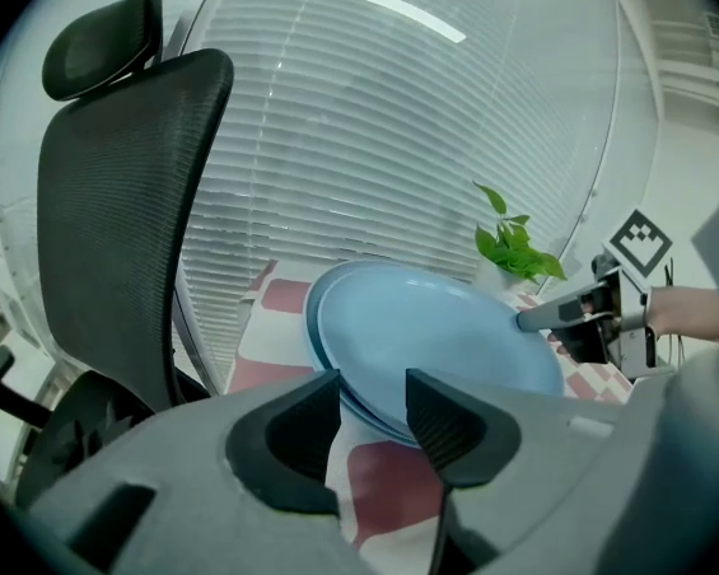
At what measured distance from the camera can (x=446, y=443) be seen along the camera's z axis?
7.4 centimetres

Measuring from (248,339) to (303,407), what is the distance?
0.134m

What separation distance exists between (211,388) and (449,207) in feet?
2.929

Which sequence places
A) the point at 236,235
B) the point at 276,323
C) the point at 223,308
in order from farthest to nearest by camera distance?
the point at 223,308, the point at 236,235, the point at 276,323

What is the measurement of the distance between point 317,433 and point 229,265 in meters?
0.370

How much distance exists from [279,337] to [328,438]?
0.117 m

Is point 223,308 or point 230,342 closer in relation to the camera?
point 223,308

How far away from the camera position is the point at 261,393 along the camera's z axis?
0.078 metres

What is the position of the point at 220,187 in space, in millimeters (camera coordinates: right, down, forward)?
(-236, -164, 264)

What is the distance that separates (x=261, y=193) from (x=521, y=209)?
587mm

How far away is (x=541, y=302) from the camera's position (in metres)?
0.492

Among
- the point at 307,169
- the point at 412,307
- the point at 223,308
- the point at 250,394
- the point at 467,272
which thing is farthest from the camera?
the point at 467,272

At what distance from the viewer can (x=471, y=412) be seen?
0.061 m

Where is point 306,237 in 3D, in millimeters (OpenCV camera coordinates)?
(-100, -92, 344)

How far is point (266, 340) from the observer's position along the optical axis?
18.3 cm

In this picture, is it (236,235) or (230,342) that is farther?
(230,342)

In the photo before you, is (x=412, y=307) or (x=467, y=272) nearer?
(x=412, y=307)

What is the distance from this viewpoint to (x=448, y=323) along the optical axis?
0.228 m

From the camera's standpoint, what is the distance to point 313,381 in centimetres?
9.6

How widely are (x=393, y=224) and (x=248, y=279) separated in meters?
0.314

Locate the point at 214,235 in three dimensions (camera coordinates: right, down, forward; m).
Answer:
(-0.271, -0.092, 0.307)

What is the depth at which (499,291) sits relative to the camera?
29.2 centimetres

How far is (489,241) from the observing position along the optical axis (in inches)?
11.95
